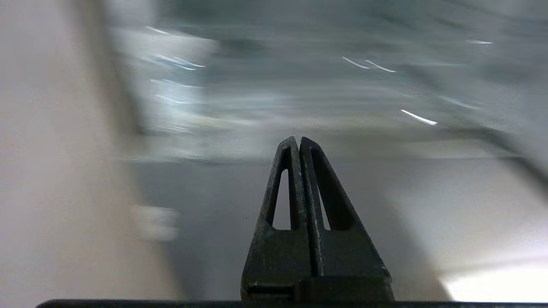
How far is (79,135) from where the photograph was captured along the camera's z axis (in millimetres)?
402

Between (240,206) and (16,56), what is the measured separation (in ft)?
1.050

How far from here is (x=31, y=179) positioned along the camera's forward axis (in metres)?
0.433

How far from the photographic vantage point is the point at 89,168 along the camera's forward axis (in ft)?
1.439

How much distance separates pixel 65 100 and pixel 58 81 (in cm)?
2.7

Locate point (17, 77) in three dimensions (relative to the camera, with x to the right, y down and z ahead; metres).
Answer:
(-0.318, -0.092, 0.338)

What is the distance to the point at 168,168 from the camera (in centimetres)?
37.1

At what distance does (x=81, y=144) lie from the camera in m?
0.411

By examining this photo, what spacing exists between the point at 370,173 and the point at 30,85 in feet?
1.520

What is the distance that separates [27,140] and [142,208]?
0.191 metres

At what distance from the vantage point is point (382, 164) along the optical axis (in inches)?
15.94

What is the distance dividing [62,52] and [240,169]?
10.06 inches

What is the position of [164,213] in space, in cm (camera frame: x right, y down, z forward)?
(-16.1, 8.7, 39.8)

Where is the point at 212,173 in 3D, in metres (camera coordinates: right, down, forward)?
(-0.087, 0.027, 0.377)

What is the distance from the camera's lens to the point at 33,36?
0.314m

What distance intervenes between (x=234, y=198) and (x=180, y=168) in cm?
8.3

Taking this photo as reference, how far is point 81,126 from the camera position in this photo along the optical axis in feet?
1.289

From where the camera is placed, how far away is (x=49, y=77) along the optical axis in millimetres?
345
